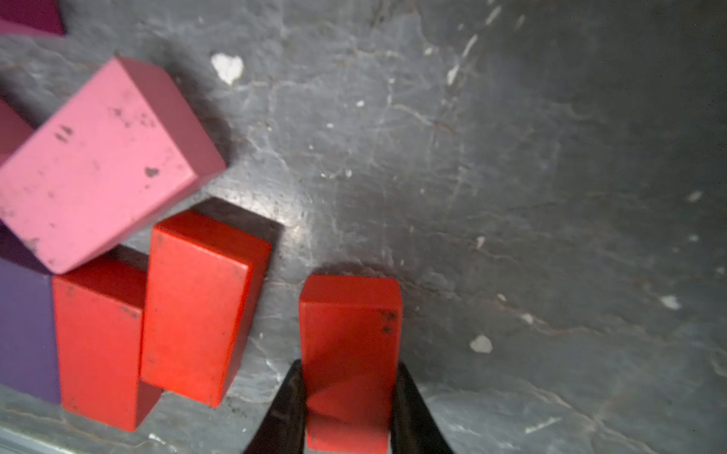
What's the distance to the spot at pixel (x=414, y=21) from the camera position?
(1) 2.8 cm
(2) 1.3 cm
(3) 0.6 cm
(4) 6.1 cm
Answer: (4)
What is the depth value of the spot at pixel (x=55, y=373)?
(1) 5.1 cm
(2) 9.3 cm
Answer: (2)
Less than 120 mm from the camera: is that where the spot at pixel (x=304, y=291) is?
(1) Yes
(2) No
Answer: (1)
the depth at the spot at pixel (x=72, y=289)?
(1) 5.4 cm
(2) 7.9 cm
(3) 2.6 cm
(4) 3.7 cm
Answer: (2)
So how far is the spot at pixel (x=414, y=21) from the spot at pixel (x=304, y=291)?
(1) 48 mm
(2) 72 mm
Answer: (2)
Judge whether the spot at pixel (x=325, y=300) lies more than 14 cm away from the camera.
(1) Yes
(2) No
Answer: (2)
